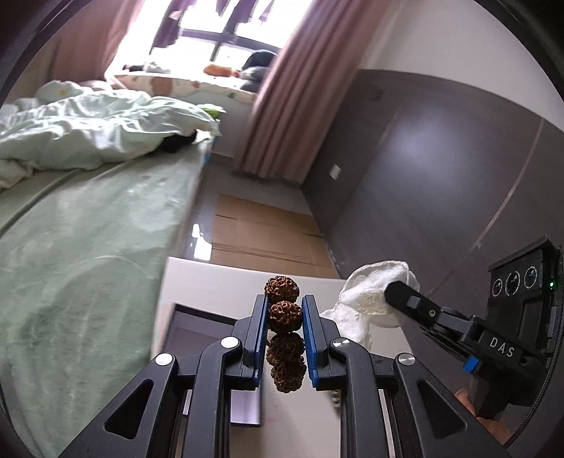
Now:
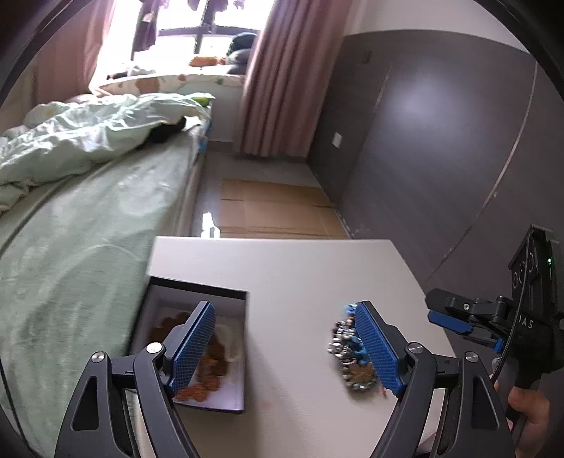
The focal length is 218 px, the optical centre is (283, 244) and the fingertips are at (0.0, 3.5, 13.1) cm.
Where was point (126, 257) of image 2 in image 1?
[138, 273]
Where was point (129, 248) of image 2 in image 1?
[140, 264]
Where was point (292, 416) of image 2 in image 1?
[291, 431]
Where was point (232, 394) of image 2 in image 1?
[241, 408]
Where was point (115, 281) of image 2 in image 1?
[127, 296]
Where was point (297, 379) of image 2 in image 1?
[296, 400]
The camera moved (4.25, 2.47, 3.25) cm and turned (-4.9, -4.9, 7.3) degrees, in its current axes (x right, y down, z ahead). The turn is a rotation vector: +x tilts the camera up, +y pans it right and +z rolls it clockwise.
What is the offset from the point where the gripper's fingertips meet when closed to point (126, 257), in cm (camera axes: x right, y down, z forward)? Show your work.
Same point in image 1: (138, 273)
Lens distortion: too large to triangulate
Estimated depth ≈ 25.1 cm
Right of the camera ≈ -22.5 cm
Down from the camera ≈ 1.8 cm
Offset = (right, down, depth) - fingertips = (-22.5, 1.8, 25.1) - (0.0, 3.5, 13.1) = (-22.5, -1.7, 12.0) cm
Would the fingertips close on that exact spot? no
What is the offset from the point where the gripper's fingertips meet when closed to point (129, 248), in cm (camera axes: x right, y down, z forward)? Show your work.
Same point in image 1: (140, 264)
Lens distortion: too large to triangulate
Estimated depth ≈ 26.4 cm
Right of the camera ≈ -23.0 cm
Down from the camera ≈ 0.5 cm
Offset = (right, down, depth) - fingertips = (-23.0, 0.5, 26.4) - (0.0, 3.5, 13.1) = (-23.0, -3.0, 13.3) cm
Would the fingertips close on that exact spot? no
